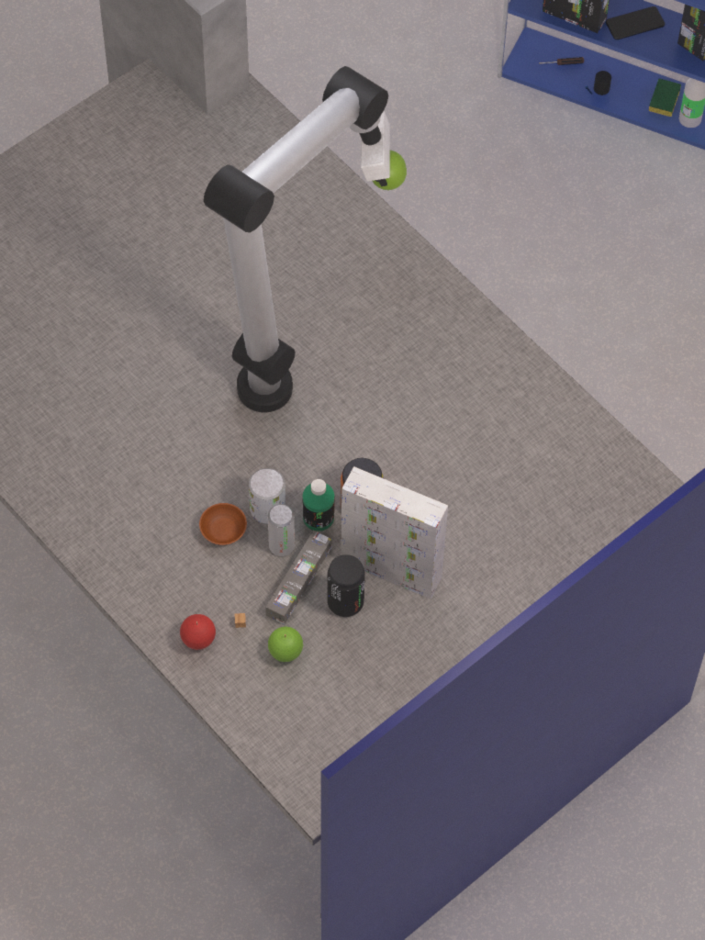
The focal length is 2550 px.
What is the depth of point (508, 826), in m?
5.624
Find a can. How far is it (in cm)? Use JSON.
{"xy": [281, 530], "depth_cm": 510.7}
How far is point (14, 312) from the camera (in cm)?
549.9
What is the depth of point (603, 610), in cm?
496.8
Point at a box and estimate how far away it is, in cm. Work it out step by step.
Location: (298, 577)
Opposite edges: (273, 618), (324, 535)
Apparent size = √((324 − 273)² + (618 − 535)²) = 97 px
Physical size ≈ 20.7 cm
Depth = focal length × physical size ÷ apparent size = 2550 × 20.7 ÷ 97 = 544.2 cm
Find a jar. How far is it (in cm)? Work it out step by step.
Location: (345, 586)
Opposite edges: (327, 585), (363, 586)
Apparent size = √((363 − 327)² + (586 − 585)²) = 36 px
Physical size ≈ 7.3 cm
Depth = focal length × physical size ÷ apparent size = 2550 × 7.3 ÷ 36 = 517.1 cm
